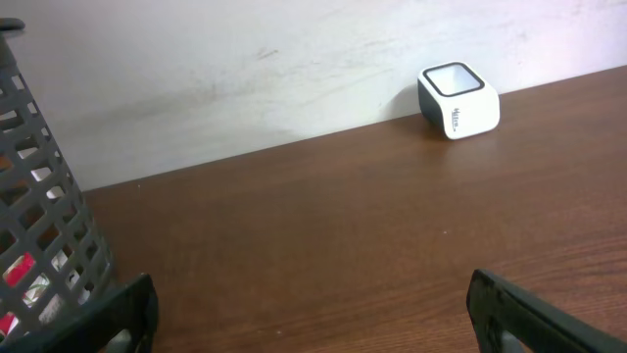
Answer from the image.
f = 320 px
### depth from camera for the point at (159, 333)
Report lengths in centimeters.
It's roughly 30.9cm from the lens.

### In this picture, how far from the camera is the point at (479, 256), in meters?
Somewhere near 0.308m.

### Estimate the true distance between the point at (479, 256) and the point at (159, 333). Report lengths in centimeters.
They're about 32.2cm apart.

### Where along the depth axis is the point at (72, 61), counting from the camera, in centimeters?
The point at (72, 61) sits about 55.4cm away.

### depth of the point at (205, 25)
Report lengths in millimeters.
540mm.

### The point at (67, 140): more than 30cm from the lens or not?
yes

